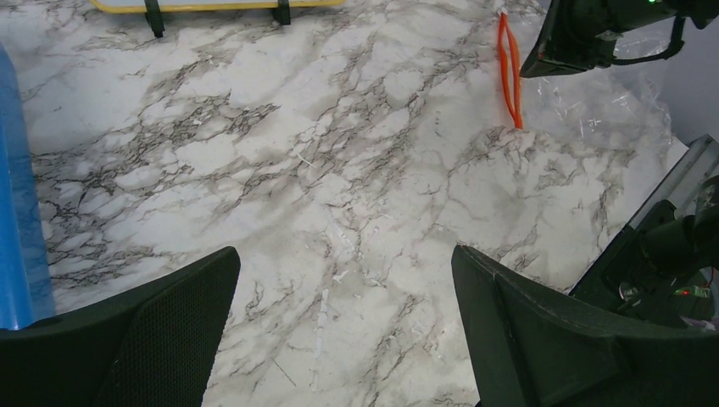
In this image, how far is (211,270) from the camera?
0.122 m

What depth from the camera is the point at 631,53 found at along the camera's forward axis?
613 mm

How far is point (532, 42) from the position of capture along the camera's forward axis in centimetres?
61.3

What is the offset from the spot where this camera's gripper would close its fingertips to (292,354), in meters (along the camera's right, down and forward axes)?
(-0.055, 0.110, 0.174)

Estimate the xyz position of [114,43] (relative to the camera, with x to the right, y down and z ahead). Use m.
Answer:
(-0.274, -0.182, 0.402)

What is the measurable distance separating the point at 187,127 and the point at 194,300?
327 mm

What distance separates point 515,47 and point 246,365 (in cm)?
58.7

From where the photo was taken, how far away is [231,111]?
40.6 centimetres

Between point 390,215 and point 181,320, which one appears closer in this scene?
point 181,320

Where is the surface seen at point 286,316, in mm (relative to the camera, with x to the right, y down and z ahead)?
(-70, 99, 335)

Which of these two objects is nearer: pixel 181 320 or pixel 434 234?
pixel 181 320

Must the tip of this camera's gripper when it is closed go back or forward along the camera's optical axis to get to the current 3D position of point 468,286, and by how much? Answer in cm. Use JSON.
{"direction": "back", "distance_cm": 2.0}

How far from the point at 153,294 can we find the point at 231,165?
0.307 meters

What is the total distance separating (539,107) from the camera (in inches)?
21.62

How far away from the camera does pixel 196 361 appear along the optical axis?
110mm

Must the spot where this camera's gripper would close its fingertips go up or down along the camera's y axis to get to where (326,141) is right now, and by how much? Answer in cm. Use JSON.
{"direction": "up", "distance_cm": 9.5}

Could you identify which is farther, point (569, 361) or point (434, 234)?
point (434, 234)

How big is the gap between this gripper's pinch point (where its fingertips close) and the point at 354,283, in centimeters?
22.2

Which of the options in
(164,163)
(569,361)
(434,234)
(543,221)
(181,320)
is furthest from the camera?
(543,221)

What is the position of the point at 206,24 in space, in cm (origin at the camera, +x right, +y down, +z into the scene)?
(-19.2, -22.5, 44.7)

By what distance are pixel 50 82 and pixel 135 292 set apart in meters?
0.399

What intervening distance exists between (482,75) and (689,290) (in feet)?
1.297

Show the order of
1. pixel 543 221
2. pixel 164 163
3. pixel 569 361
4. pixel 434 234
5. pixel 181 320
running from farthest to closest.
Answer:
pixel 543 221 > pixel 434 234 > pixel 164 163 > pixel 181 320 > pixel 569 361

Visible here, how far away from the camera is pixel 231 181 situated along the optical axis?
0.374 m

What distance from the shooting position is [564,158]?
1.697ft

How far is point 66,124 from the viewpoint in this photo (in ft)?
1.156

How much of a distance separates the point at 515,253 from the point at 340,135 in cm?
24.7
